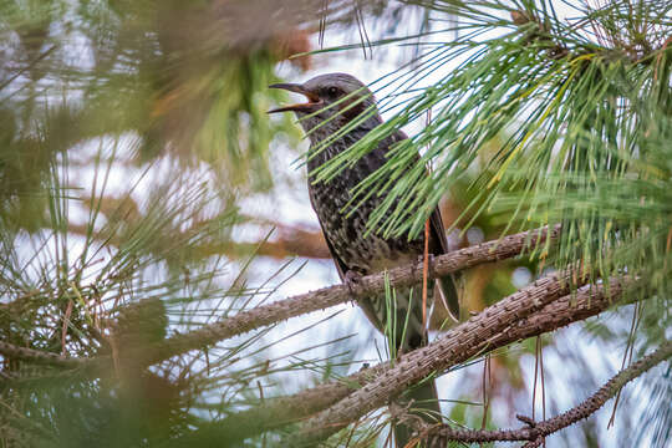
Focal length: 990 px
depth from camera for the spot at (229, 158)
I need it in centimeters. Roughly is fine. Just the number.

78

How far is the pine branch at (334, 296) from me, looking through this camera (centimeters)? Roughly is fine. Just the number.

67

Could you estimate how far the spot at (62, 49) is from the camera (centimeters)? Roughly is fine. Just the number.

60

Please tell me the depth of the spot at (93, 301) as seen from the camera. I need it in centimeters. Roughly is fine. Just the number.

54

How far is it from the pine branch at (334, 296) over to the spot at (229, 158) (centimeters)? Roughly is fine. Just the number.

17

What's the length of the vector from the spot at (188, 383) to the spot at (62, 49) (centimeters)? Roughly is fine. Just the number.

23

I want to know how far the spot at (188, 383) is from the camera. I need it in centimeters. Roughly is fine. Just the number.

50

